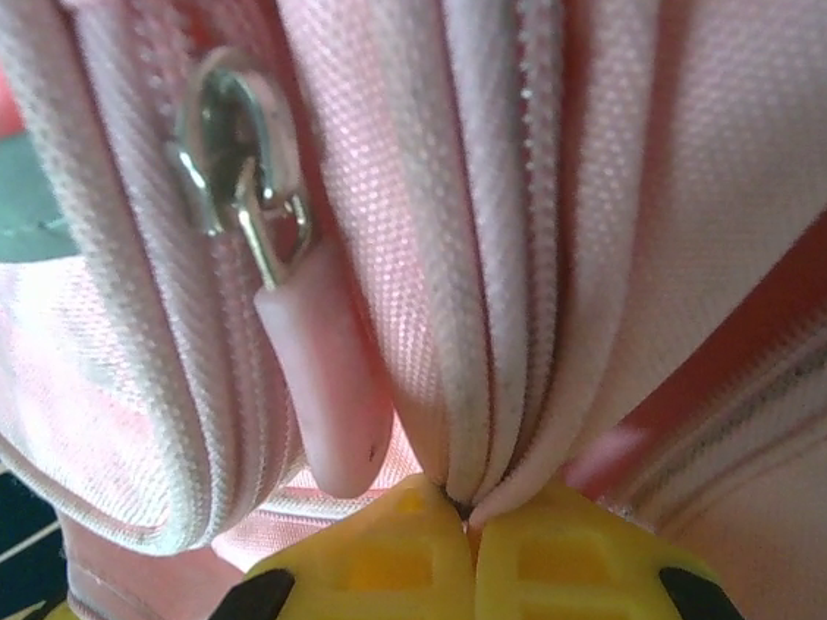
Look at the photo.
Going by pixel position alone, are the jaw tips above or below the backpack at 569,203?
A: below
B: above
A
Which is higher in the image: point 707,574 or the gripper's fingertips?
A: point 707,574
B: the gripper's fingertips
B
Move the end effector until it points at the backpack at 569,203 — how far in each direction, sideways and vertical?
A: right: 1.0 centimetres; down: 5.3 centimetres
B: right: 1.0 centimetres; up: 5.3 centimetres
B
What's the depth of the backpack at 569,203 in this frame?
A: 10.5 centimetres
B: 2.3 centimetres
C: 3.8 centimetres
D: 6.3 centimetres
D
